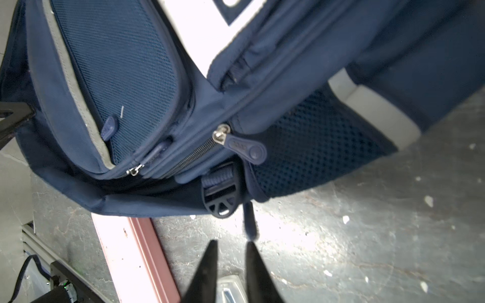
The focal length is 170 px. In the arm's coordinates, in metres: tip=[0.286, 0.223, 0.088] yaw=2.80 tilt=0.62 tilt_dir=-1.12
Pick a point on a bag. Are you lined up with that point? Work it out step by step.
Bag: at (118, 66)
Where the gripper would land if lowered vertically: (268, 203)
Offset right in the picture: about -0.099 m
Offset up in the picture: about 0.112 m
Picture right, in the arm's axes = (cos(yaw), sin(yaw)) = (cos(2.80), sin(2.80)) = (-0.942, 0.335)
Picture up, in the arm's axes = (-sin(yaw), cos(yaw)) = (-0.335, -0.942)
Move = offset right * picture right + offset up * picture up = -0.099 * (-0.942, 0.335) + 0.112 * (-0.335, -0.942) = (0.056, -0.139) m
Target = tip + move = (0.286, 0.223) + (0.056, -0.139) = (0.342, 0.084) m
Distance to move = sqrt(0.056^2 + (-0.139)^2) = 0.150 m
Lined up (within 0.02 m)? 0.150 >= 0.02, so no
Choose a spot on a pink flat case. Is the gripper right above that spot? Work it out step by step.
Pink flat case: at (118, 249)
Where the gripper would land if lowered vertically: (268, 203)
Offset right in the picture: about -0.196 m
Offset up in the picture: about -0.078 m
Picture right, in the arm's axes = (cos(yaw), sin(yaw)) = (cos(2.80), sin(2.80)) = (-0.942, 0.335)
Picture up, in the arm's axes = (-sin(yaw), cos(yaw)) = (-0.335, -0.942)
Move = offset right * picture right + offset up * picture up = -0.196 * (-0.942, 0.335) + (-0.078) * (-0.335, -0.942) = (0.211, 0.008) m
Target = tip + move = (0.286, 0.223) + (0.211, 0.008) = (0.497, 0.231) m
Distance to move = sqrt(0.211^2 + 0.008^2) = 0.211 m
Lined up (within 0.02 m)? 0.211 >= 0.02, so no
